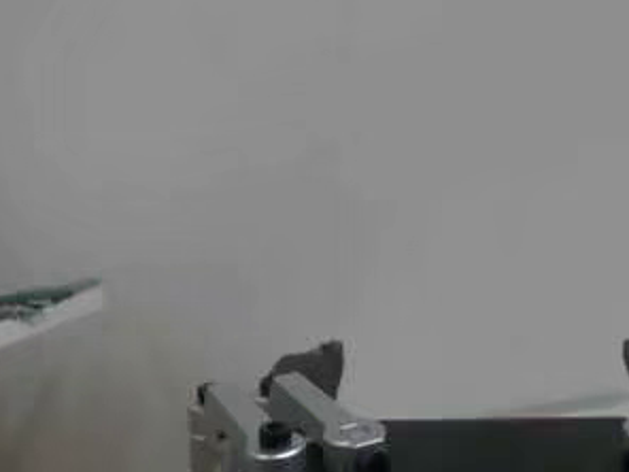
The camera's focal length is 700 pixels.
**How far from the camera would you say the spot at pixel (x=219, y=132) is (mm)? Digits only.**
700

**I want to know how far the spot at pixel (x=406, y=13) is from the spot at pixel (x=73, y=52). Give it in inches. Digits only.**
13.3

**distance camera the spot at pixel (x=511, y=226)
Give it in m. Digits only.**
0.626

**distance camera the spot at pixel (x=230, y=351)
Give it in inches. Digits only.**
28.8

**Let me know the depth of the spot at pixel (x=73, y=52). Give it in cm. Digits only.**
73.5

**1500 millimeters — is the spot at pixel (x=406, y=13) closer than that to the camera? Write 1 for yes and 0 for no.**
1

